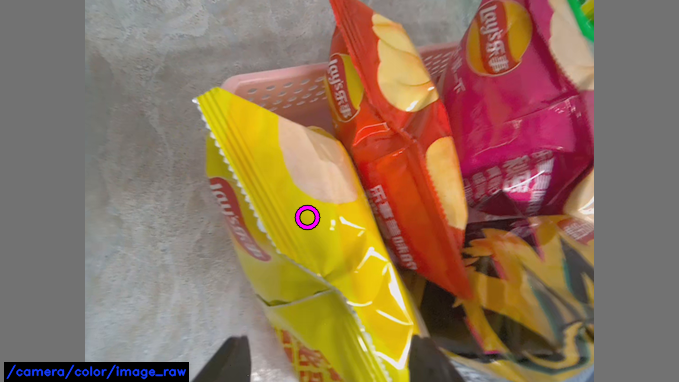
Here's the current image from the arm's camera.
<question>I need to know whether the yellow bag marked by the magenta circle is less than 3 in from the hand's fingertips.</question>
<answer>yep</answer>
